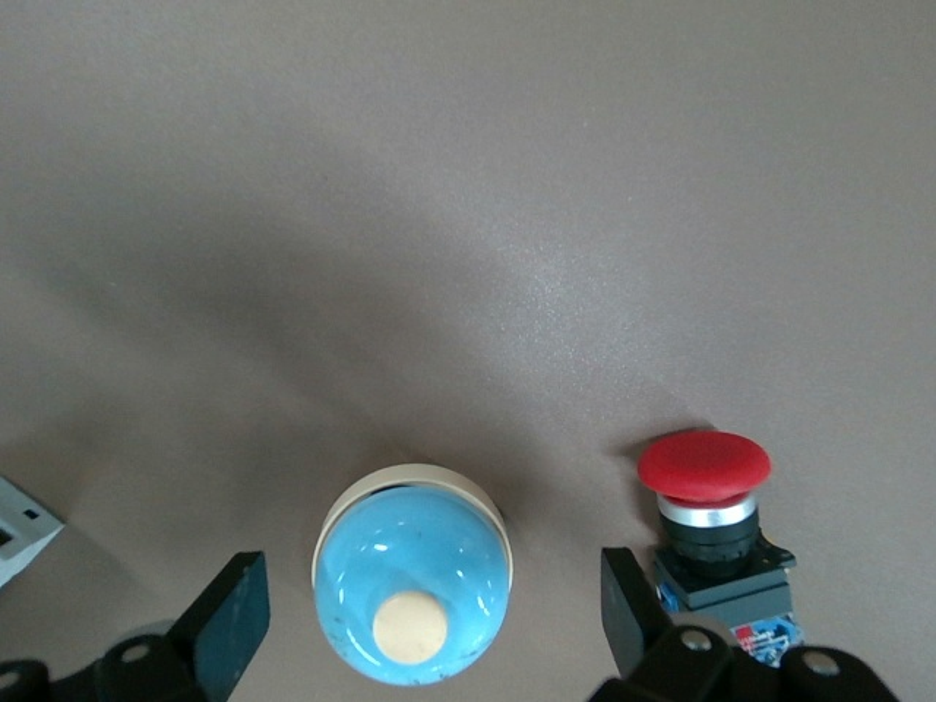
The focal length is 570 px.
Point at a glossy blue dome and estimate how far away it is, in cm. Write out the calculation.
Location: (407, 540)
Opposite edges: (316, 585), (508, 585)
Apparent size = 508 - 316 = 192 px
True size ≈ 5.5 cm
Depth = focal length · true size / apparent size = 570 · 5.5 / 192 = 16.3 cm
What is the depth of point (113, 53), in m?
0.161
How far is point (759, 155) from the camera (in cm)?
18.0
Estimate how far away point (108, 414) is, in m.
0.174
